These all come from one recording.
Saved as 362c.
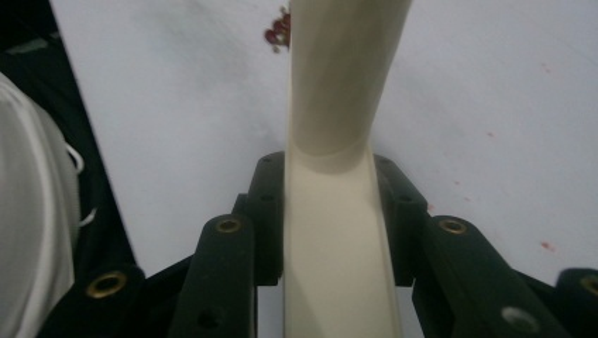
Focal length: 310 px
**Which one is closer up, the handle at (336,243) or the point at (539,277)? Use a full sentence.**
Between the point at (539,277) and the handle at (336,243), the nearer to the camera turns out to be the handle at (336,243).

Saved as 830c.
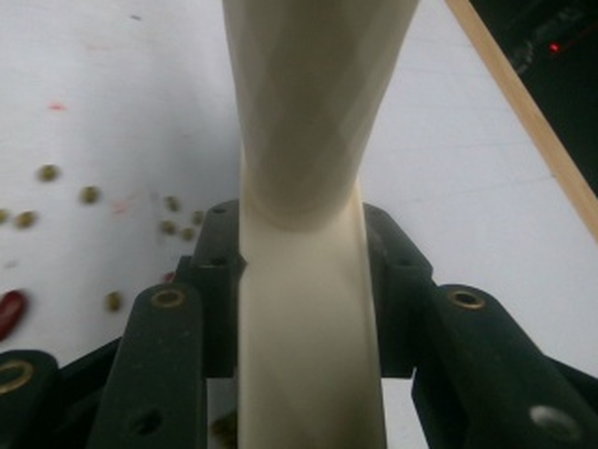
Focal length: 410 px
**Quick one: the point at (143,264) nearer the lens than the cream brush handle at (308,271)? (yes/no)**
No

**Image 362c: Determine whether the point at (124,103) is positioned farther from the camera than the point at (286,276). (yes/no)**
Yes

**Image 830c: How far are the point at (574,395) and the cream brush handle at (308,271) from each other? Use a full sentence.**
As the crow flies, the point at (574,395) to the cream brush handle at (308,271) is 4.7 cm.

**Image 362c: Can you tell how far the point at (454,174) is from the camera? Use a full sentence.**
Looking through the camera, the point at (454,174) is about 19.3 cm away.

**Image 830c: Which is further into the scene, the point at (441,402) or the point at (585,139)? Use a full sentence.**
Comparing the point at (441,402) with the point at (585,139), the object at greater depth is the point at (585,139).

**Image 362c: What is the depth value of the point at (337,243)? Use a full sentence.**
The z-distance from the camera to the point at (337,243) is 7.9 cm.

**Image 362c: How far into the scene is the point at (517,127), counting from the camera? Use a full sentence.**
The camera sees the point at (517,127) at a depth of 20.7 cm.

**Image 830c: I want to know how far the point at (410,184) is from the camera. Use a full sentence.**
The camera is separated from the point at (410,184) by 21.9 cm.

